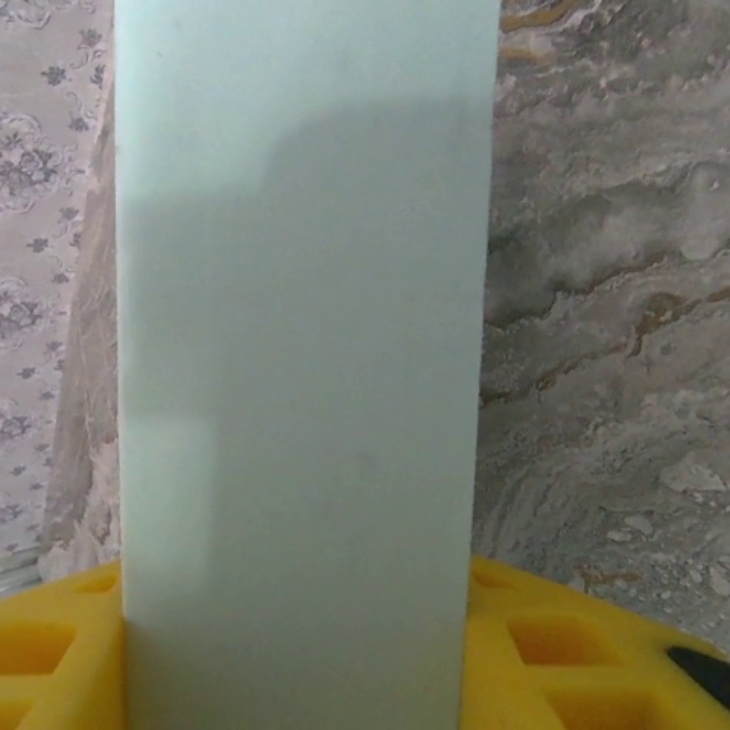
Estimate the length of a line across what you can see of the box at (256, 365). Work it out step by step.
Real size ≈ 4.0 cm
Endpoints: (119, 365), (479, 365)
Apparent size = 479 − 119 = 360 px
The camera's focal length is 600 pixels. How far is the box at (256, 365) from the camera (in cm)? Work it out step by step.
Distance = focal length × real size ÷ apparent size = 600 × 4.0 ÷ 360 = 6.7 cm
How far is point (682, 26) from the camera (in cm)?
11.4
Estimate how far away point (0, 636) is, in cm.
6.9
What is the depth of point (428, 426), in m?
0.066
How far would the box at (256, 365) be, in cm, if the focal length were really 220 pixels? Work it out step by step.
Distance = focal length × real size ÷ apparent size = 220 × 4.0 ÷ 360 = 2.4 cm
